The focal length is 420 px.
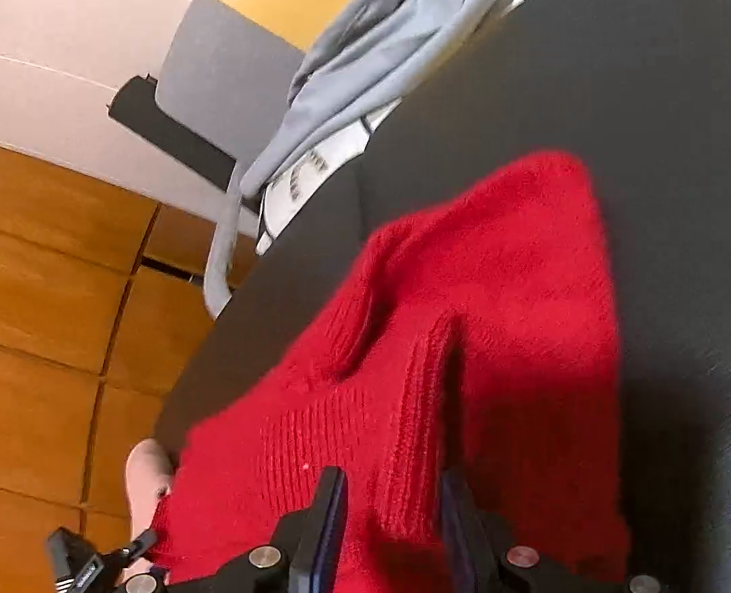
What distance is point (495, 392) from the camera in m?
0.14

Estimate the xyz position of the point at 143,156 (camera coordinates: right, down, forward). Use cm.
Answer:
(-79.6, -53.5, 129.5)

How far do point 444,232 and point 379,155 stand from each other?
17.9cm

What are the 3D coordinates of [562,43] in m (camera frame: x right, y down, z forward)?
(0.121, -0.171, 0.211)

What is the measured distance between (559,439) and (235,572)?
0.11 meters

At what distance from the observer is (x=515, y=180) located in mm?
177

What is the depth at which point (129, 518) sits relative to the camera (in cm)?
90.4

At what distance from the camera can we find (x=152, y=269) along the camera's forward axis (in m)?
1.32

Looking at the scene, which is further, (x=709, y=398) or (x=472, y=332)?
(x=472, y=332)

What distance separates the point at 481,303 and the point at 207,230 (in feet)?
5.04

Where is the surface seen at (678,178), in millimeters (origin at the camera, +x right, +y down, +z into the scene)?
(123, -54, 128)

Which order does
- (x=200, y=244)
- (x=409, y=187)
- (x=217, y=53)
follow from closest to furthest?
(x=409, y=187) → (x=217, y=53) → (x=200, y=244)

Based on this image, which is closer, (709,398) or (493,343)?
(709,398)

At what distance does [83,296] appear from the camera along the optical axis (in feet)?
3.68

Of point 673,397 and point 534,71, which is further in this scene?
point 534,71

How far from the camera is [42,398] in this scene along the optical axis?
0.90 m

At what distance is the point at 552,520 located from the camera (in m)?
0.11

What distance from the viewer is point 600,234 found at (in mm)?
150

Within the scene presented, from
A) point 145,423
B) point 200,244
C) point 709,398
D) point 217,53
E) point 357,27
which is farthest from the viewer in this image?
point 200,244

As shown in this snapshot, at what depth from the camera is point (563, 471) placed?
0.12m

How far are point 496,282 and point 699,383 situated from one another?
0.307ft

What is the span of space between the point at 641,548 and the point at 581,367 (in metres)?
0.07

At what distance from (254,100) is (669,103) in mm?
962
